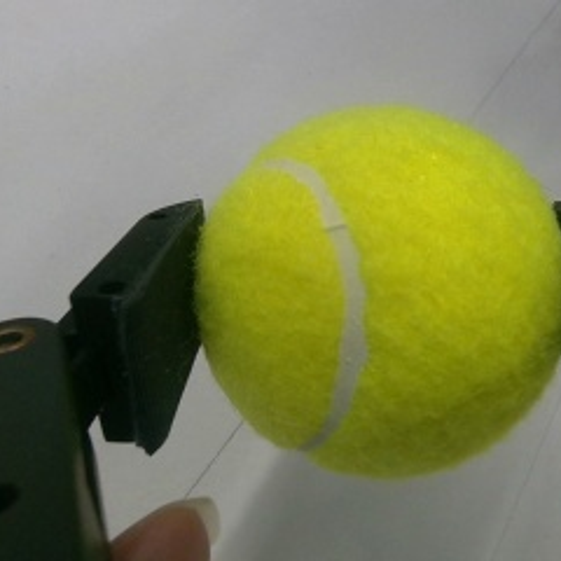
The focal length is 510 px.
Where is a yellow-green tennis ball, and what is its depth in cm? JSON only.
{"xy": [382, 281], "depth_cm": 8.1}
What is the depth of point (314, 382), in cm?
8.6
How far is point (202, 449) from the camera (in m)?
0.167
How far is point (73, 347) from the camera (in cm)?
7.8
